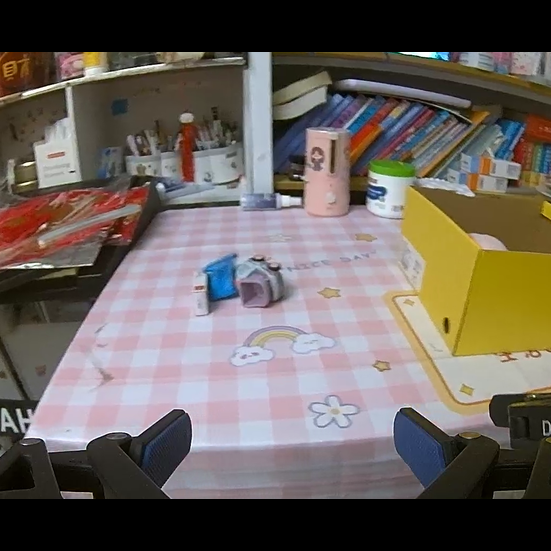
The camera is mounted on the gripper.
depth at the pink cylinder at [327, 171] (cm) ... 71.7
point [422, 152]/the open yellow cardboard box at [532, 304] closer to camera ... open yellow cardboard box at [532, 304]
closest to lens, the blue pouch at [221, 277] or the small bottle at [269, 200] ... blue pouch
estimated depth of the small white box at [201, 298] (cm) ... 44.3
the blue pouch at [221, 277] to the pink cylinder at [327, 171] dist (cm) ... 34.9
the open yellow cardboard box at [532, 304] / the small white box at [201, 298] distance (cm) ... 36.0
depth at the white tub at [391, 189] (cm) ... 72.8
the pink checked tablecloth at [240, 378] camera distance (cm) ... 35.6
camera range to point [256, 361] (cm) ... 37.7
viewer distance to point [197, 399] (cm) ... 33.1
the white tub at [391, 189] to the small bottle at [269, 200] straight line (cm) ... 23.9
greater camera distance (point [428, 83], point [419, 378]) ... point [428, 83]
